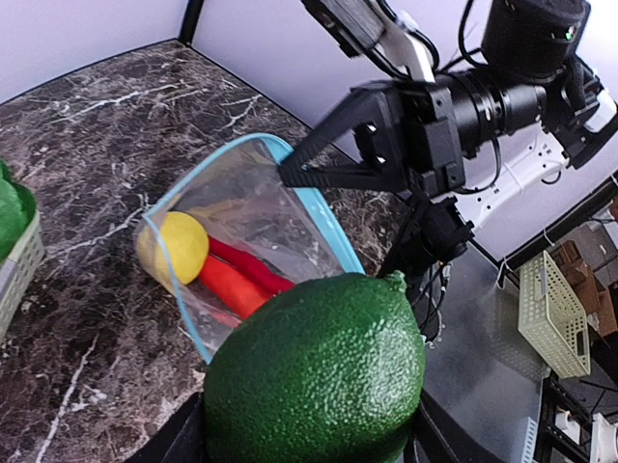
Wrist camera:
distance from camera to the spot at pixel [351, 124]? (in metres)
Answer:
It's 0.186 metres away.
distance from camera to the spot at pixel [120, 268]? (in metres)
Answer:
It's roughly 0.367 metres from the lens.
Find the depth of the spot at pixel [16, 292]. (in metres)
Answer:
Roughly 0.269 metres.
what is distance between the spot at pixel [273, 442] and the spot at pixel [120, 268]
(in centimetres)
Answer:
Close to 36.9 centimetres.
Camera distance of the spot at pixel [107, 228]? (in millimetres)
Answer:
I'd estimate 386 millimetres.
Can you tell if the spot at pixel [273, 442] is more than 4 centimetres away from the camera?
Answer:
Yes.
